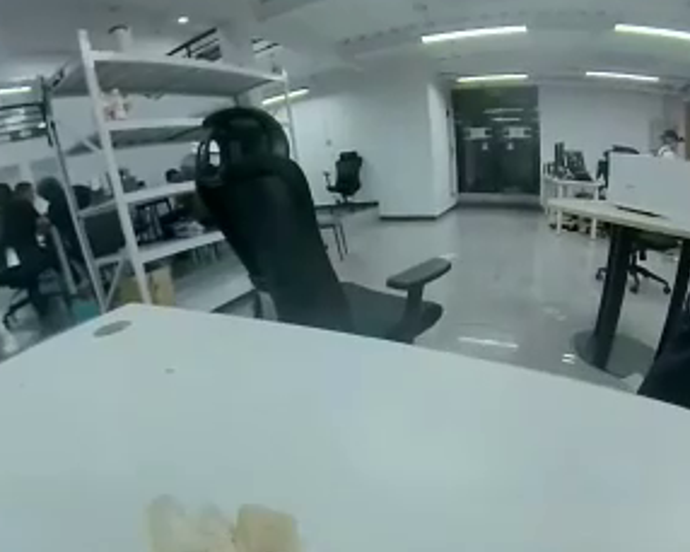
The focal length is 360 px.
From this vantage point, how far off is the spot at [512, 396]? The distance between the lens and the spot at [512, 396] is 25.8cm.
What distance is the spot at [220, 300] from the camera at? From the lens, the spot at [220, 300] is about 261.8cm away.
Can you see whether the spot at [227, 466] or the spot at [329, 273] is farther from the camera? Given the spot at [227, 466] and the spot at [329, 273], the farther one from the lens is the spot at [329, 273].
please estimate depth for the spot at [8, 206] Looking through the camera, the spot at [8, 206] is about 237.0cm away.
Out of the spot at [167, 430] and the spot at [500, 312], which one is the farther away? Depth comparison of the spot at [167, 430] and the spot at [500, 312]: the farther is the spot at [500, 312].
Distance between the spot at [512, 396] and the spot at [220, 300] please The actual distance between the spot at [512, 396] and the spot at [220, 300] is close to 257.5cm.
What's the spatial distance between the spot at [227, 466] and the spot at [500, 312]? The spot at [227, 466] and the spot at [500, 312] are 261.7cm apart.
